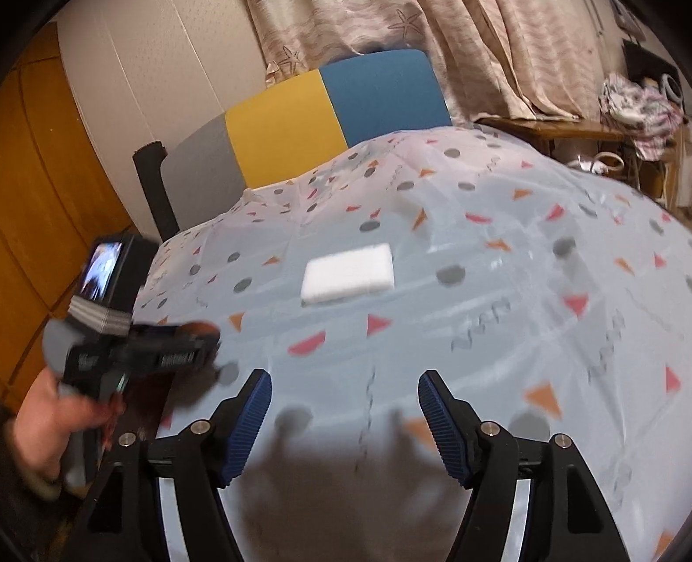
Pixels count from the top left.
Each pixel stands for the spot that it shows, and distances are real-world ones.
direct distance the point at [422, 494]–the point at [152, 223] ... 1.68 meters
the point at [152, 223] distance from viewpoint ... 1.24 meters
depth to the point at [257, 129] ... 0.80 meters
